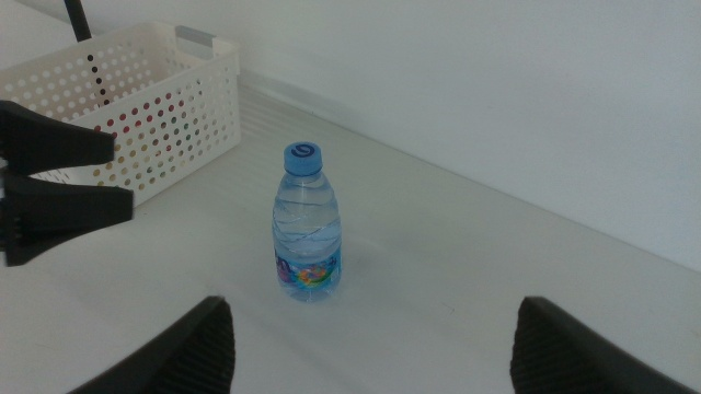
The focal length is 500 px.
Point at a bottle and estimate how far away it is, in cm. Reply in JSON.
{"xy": [305, 209], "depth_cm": 41.6}
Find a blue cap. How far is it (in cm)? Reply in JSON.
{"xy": [302, 152], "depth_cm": 41.1}
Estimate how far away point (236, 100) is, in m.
0.683
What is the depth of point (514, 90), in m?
0.574
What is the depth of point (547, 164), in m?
0.595
